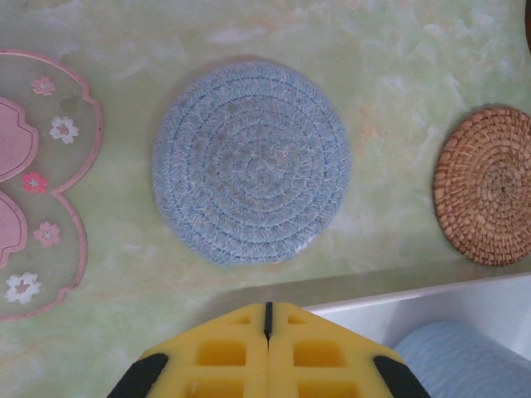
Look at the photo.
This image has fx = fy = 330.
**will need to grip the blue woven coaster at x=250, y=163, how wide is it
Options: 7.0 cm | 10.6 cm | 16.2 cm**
10.6 cm

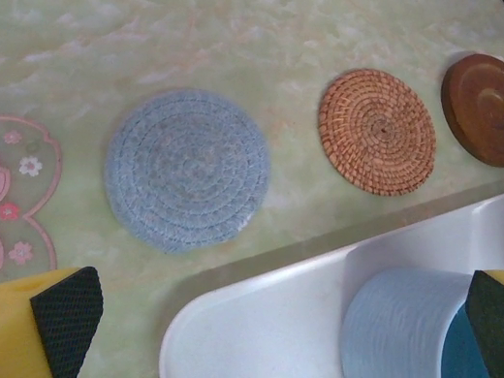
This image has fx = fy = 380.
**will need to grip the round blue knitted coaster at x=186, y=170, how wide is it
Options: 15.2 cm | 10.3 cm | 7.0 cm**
10.3 cm

